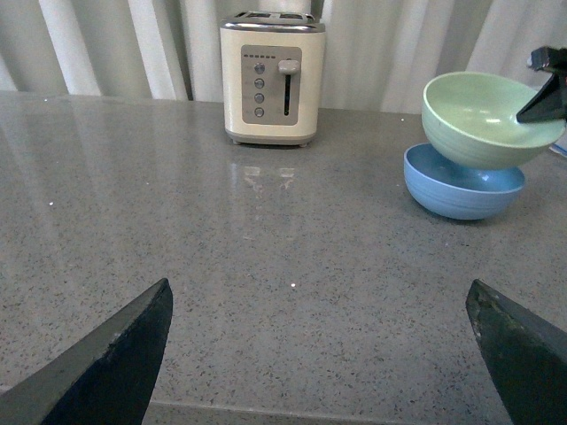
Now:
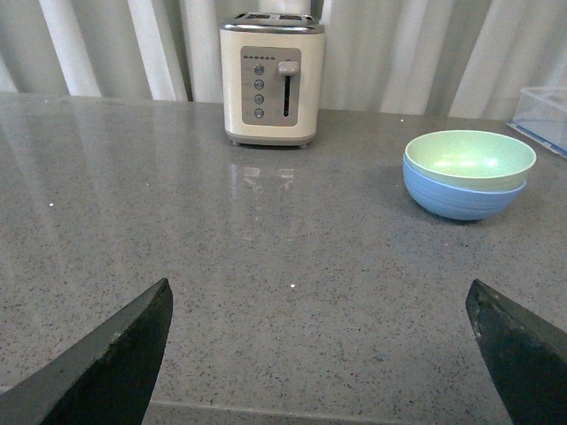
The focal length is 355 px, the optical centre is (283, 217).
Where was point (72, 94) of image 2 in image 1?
[71, 93]
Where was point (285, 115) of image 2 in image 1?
[286, 114]
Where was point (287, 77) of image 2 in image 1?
[287, 76]
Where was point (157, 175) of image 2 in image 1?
[157, 174]
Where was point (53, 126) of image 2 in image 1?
[53, 125]
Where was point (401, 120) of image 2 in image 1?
[402, 120]
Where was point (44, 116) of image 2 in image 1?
[44, 115]
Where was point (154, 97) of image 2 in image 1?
[154, 96]
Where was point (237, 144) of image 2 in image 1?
[238, 143]
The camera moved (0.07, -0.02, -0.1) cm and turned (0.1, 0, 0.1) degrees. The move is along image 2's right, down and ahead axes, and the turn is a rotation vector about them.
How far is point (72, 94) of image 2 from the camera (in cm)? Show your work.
In image 1: (71, 93)
Lens distortion: small
Corrected for the turn = (71, 93) rotated by (-0.1, 0, -0.1) degrees = (71, 94)
Shift in x = 71 − 72 = -1 px, too small to triangulate
Depth ≈ 83.0 cm
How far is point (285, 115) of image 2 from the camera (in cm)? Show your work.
In image 1: (286, 114)
Lens distortion: small
Corrected for the turn = (286, 114) rotated by (-0.1, 0, -0.1) degrees = (286, 115)
Shift in x = 286 − 285 = 1 px, too small to triangulate
Depth ≈ 53.8 cm
